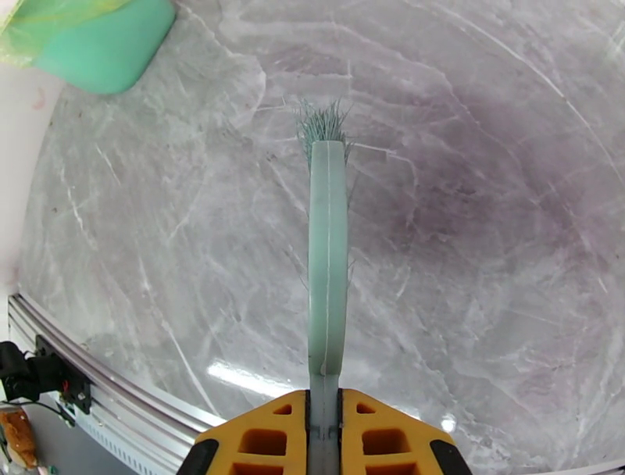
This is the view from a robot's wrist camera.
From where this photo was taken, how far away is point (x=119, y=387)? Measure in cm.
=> about 34.3 centimeters
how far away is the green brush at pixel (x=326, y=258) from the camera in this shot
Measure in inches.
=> about 3.0 inches
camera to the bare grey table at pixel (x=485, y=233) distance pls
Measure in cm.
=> about 25.8 centimeters
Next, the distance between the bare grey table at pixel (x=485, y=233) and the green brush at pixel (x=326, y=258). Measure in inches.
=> about 9.0 inches
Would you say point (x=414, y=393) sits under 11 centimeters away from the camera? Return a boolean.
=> false
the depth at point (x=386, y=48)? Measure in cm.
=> about 30.0 centimeters
